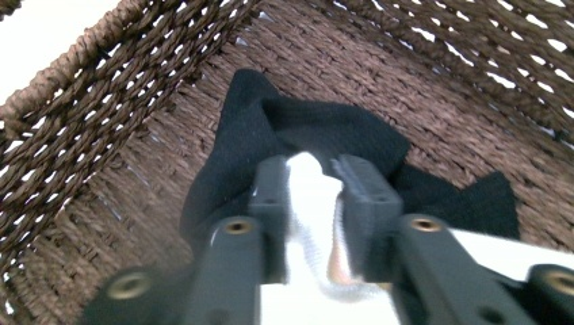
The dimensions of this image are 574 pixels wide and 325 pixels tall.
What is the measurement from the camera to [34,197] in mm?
143

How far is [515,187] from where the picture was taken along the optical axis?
0.147 metres

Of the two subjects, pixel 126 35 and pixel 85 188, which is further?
pixel 85 188

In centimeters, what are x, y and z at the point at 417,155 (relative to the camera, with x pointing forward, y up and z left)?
(15.7, 0.4, -7.0)

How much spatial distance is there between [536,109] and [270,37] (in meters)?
0.154

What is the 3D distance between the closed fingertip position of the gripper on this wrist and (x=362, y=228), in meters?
0.040

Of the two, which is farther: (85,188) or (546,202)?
(85,188)

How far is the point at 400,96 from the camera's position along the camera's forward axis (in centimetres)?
16.7

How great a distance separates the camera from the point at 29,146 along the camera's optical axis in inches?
4.85

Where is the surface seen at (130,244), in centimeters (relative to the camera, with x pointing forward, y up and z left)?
(15.7, -4.4, 8.4)

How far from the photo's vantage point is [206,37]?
16.6 centimetres

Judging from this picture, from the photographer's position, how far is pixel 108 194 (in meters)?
0.166

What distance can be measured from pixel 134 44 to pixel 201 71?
0.051 m

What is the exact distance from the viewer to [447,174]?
0.153 metres

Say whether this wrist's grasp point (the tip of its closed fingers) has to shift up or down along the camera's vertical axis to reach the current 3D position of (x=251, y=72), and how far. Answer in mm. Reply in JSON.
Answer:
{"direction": "up", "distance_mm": 59}

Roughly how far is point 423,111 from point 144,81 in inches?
5.94

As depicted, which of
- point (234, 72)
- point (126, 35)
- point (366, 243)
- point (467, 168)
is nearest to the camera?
point (366, 243)

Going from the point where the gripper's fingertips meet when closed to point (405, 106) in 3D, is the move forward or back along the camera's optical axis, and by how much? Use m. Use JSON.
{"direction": "forward", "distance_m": 0.054}

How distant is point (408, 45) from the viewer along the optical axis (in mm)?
177

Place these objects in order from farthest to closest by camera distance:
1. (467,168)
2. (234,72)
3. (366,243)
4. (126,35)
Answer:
(234,72) > (467,168) > (126,35) > (366,243)

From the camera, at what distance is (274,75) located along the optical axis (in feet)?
0.587

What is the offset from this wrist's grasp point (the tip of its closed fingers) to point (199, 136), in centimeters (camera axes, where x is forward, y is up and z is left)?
(5.9, 2.2, 5.9)

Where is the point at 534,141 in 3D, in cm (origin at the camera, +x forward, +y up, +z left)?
(15.3, 1.1, -13.0)

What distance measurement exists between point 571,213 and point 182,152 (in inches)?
7.97

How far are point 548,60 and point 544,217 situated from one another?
74 millimetres

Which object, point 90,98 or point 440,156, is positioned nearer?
point 90,98
